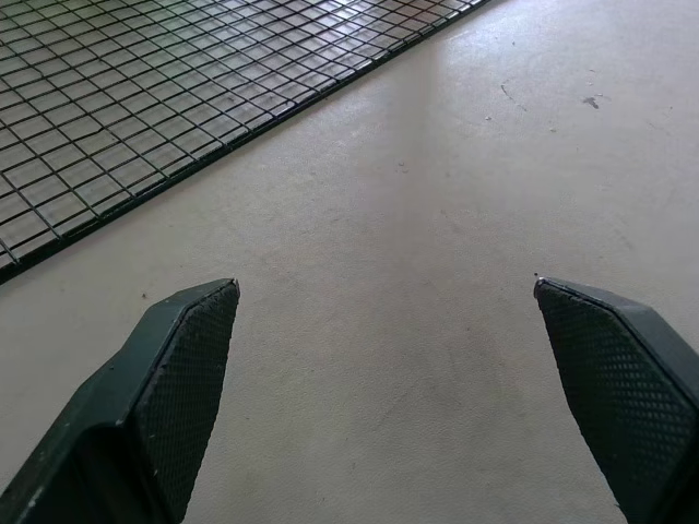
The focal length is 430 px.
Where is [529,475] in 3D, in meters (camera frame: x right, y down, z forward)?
(0.041, 0.049, 0.098)

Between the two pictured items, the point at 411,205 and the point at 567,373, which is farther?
the point at 411,205

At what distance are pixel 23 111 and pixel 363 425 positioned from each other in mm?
166

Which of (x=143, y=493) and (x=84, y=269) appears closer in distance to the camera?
(x=143, y=493)

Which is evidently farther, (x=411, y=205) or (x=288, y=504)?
(x=411, y=205)

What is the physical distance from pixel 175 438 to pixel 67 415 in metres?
0.016

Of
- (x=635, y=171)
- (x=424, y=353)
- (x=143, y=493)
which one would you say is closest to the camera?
(x=143, y=493)

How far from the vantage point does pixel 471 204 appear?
0.153 meters

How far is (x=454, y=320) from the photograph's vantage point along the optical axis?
0.126 meters

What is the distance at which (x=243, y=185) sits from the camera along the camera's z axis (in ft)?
0.488

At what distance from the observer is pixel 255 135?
0.164m

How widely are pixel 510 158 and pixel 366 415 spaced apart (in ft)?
0.376

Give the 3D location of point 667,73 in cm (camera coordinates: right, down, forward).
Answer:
(15.5, -9.2, 20.9)

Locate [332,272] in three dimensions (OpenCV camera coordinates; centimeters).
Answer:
(-0.6, 0.3, 13.4)

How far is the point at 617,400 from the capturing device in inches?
2.74

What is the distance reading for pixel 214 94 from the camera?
17.3 cm

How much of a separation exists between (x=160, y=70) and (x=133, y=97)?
0.069 feet

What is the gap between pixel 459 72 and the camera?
0.199m

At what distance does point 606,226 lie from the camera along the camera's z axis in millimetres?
149

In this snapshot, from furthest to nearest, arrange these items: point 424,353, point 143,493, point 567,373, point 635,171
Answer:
point 635,171, point 424,353, point 567,373, point 143,493

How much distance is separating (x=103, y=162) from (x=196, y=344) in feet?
0.341

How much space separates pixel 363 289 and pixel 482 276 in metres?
0.038

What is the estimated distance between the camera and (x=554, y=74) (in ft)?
0.670
